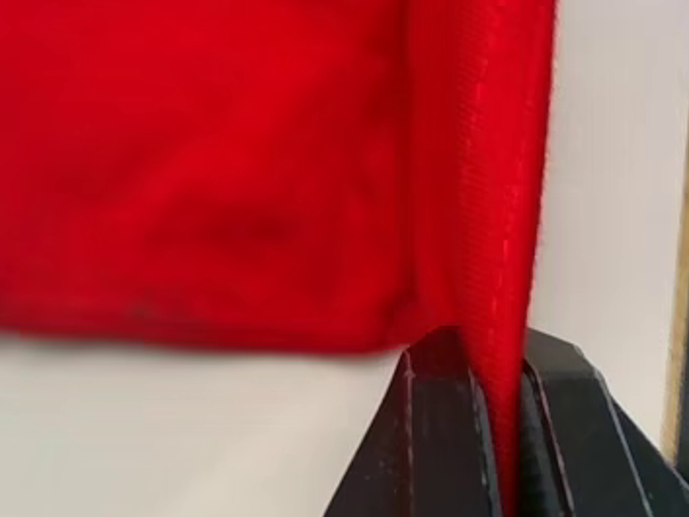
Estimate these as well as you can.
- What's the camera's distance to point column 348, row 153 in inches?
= 6.6
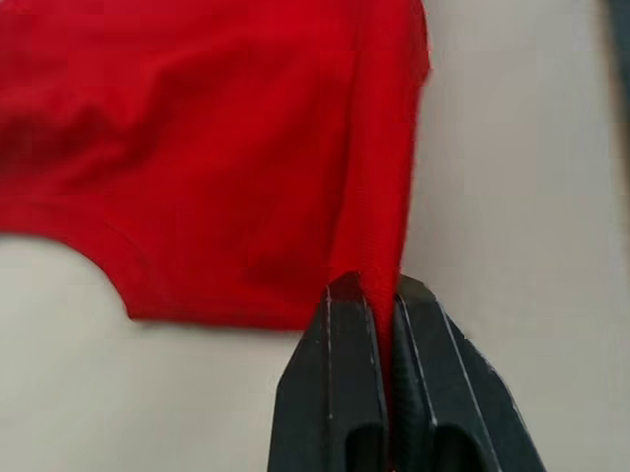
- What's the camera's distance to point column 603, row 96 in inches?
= 8.0
